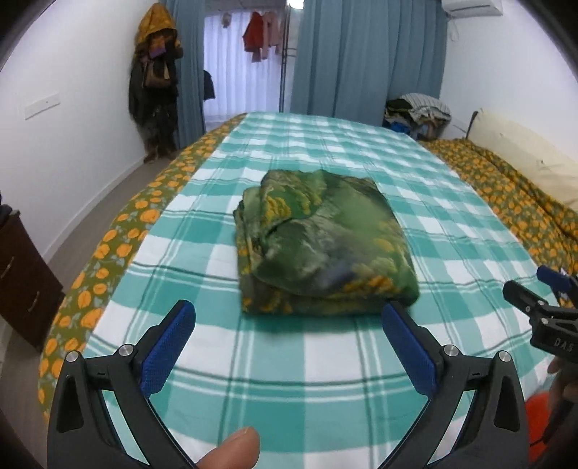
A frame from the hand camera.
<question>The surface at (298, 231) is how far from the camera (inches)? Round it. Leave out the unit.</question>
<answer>11</answer>
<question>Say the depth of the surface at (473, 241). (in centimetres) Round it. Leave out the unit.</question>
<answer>49</answer>
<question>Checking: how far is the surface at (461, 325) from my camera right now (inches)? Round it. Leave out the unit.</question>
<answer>11</answer>
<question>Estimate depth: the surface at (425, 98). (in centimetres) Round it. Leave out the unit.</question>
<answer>168</answer>
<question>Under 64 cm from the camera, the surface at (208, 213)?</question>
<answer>Yes.</answer>
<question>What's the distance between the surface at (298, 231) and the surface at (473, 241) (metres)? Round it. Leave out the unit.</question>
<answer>0.57</answer>
